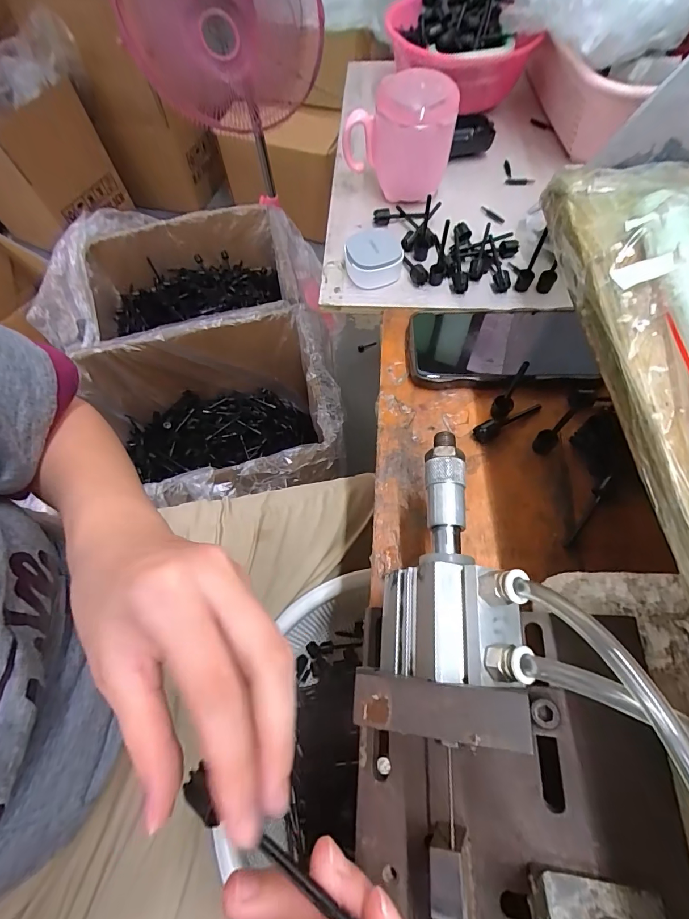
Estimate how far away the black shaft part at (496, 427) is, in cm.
32.2
